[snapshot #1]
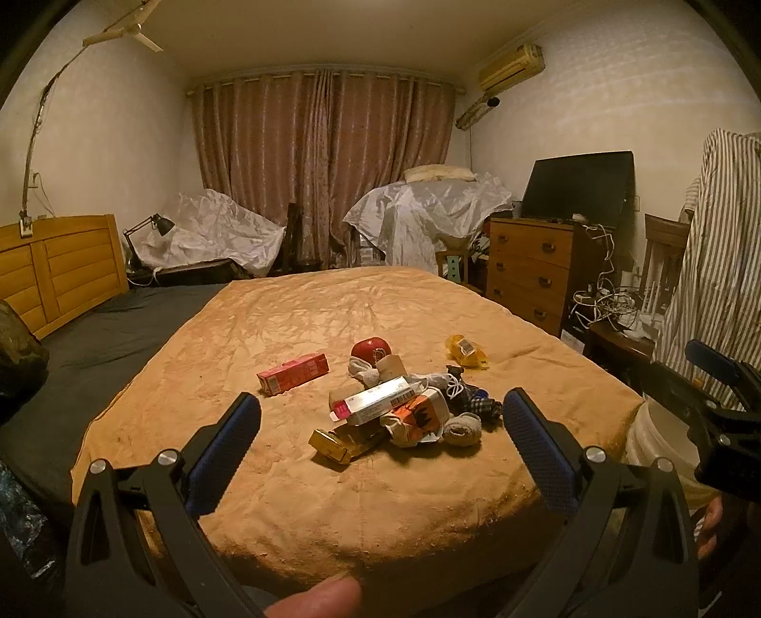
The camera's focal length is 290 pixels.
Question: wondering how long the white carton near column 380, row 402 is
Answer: 12.2 centimeters

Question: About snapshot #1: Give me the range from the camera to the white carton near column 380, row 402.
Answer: 36.3 centimeters

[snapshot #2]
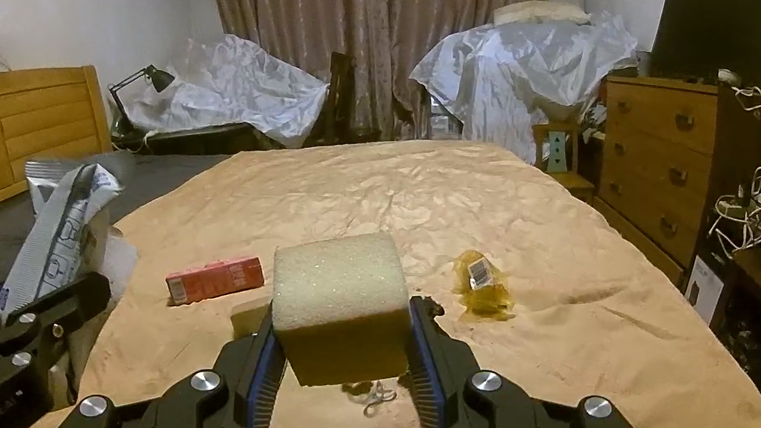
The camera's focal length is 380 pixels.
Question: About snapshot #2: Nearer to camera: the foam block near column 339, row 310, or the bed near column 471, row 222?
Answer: the foam block

